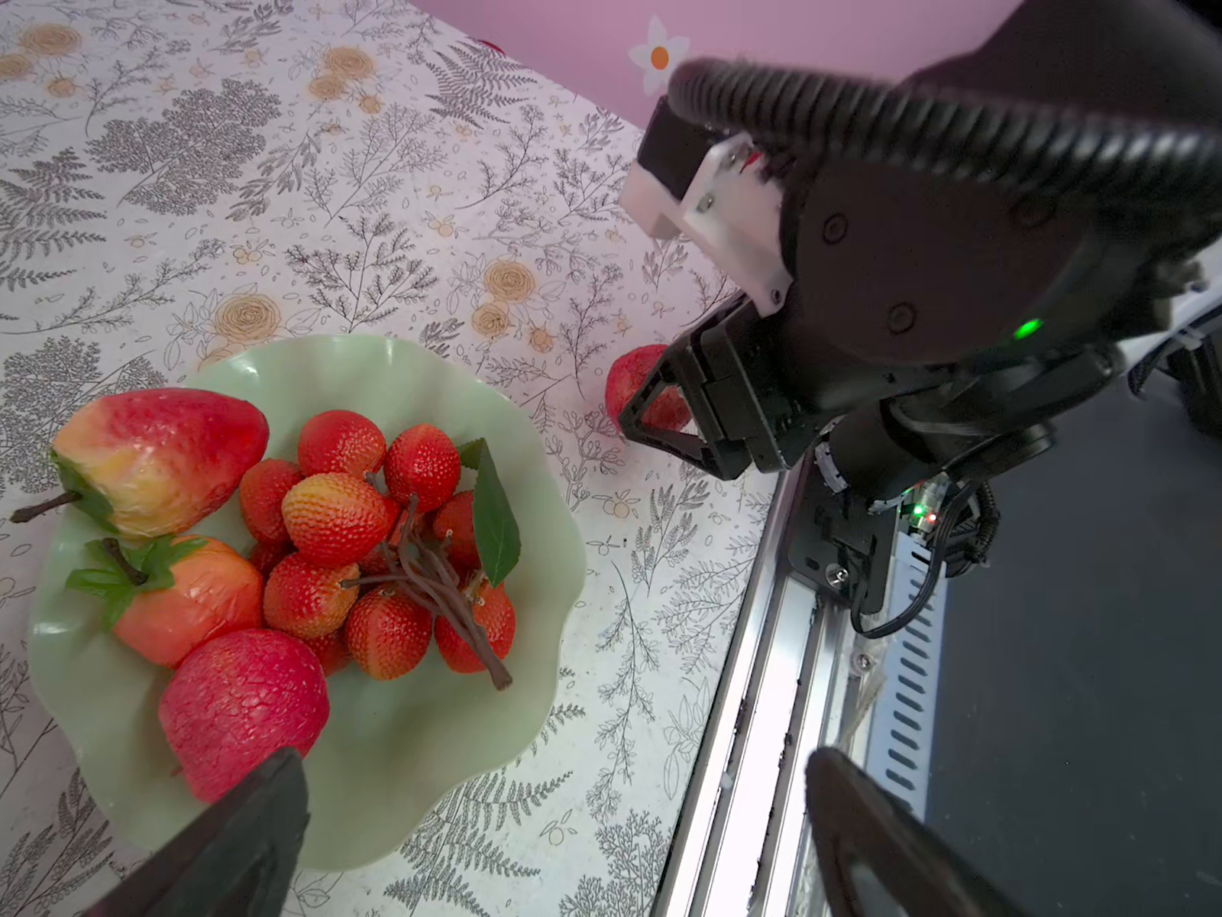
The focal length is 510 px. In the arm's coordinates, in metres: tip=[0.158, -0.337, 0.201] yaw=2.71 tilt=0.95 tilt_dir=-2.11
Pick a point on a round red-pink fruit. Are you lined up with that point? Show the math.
Round red-pink fruit: at (247, 708)
Going straight down, the gripper lands at: (510, 764)
Error right in the image ≈ -0.093 m
Error up in the image ≈ 0.016 m
Image right, in the arm's axes = (cos(yaw), sin(yaw)) = (cos(2.71), sin(2.71)) = (-0.908, 0.418)
Image up, in the arm's axes = (-sin(yaw), cos(yaw)) = (-0.418, -0.908)
Move = error right × image right + error up × image up = -0.093 × (-0.908, 0.418) + 0.016 × (-0.418, -0.908) = (0.078, -0.053) m
Goal = tip + move = (0.158, -0.337) + (0.078, -0.053) = (0.236, -0.390) m
Distance to move = √(0.078² + (-0.053)²) = 0.094 m
Lined up (within 0.02 m)? 0.094 ≥ 0.02, so no
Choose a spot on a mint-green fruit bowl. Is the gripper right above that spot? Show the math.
Mint-green fruit bowl: at (405, 365)
Going straight down, the gripper lands at: (510, 764)
Error right in the image ≈ -0.065 m
Error up in the image ≈ 0.176 m
Image right, in the arm's axes = (cos(yaw), sin(yaw)) = (cos(2.71), sin(2.71)) = (-0.908, 0.418)
Image up, in the arm's axes = (-sin(yaw), cos(yaw)) = (-0.418, -0.908)
Move = error right × image right + error up × image up = -0.065 × (-0.908, 0.418) + 0.176 × (-0.418, -0.908) = (-0.015, -0.187) m
Goal = tip + move = (0.158, -0.337) + (-0.015, -0.187) = (0.143, -0.524) m
Distance to move = √((-0.015)² + (-0.187)²) = 0.188 m
Lined up (within 0.02 m)? 0.188 ≥ 0.02, so no
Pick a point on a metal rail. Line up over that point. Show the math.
Metal rail: at (762, 715)
Going straight down, the gripper lands at: (510, 764)
Error right in the image ≈ 0.149 m
Error up in the image ≈ 0.021 m
Image right, in the arm's axes = (cos(yaw), sin(yaw)) = (cos(2.71), sin(2.71)) = (-0.908, 0.418)
Image up, in the arm's axes = (-sin(yaw), cos(yaw)) = (-0.418, -0.908)
Move = error right × image right + error up × image up = 0.149 × (-0.908, 0.418) + 0.021 × (-0.418, -0.908) = (-0.144, 0.043) m
Goal = tip + move = (0.158, -0.337) + (-0.144, 0.043) = (0.014, -0.294) m
Distance to move = √((-0.144)² + 0.043²) = 0.150 m
Lined up to begin with (within 0.02 m)? 0.150 ≥ 0.02, so no
